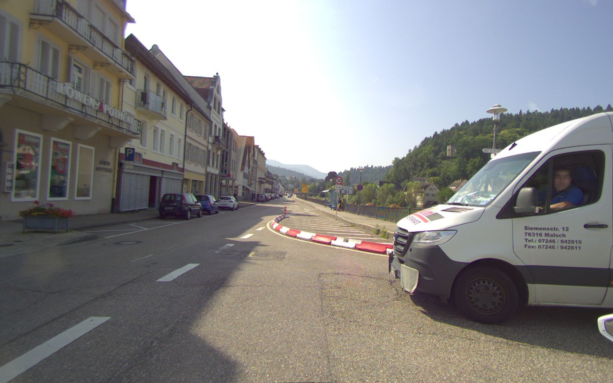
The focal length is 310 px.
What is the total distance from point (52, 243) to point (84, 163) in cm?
846

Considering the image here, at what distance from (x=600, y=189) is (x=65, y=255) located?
984 centimetres

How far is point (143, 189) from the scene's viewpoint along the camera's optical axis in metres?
21.3

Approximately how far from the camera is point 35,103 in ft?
34.0

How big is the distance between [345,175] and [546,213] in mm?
20336

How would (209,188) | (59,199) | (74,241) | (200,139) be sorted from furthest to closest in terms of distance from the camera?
(209,188) > (200,139) > (59,199) > (74,241)

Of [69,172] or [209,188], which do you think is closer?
[69,172]

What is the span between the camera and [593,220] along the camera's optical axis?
3.62m

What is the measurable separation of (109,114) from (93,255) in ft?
30.9

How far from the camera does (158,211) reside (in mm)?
17917

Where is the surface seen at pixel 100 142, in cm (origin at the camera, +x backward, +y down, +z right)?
(-1634, -256, -1086)

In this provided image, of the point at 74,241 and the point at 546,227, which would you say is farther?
the point at 74,241

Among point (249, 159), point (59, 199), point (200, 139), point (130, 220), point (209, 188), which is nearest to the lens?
point (59, 199)

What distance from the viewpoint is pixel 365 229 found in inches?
568

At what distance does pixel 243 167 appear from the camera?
221 ft

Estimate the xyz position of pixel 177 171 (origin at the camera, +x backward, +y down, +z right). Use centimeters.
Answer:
(-2713, -185, -1136)

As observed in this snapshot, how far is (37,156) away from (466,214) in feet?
50.1

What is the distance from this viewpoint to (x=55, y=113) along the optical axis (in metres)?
11.9

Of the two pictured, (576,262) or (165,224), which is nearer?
(576,262)

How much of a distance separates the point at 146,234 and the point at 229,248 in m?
4.31

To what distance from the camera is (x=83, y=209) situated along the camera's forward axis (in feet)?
50.4

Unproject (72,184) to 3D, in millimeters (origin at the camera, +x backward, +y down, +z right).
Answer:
(-14451, -388, -10871)

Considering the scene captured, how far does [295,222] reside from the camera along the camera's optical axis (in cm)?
1855
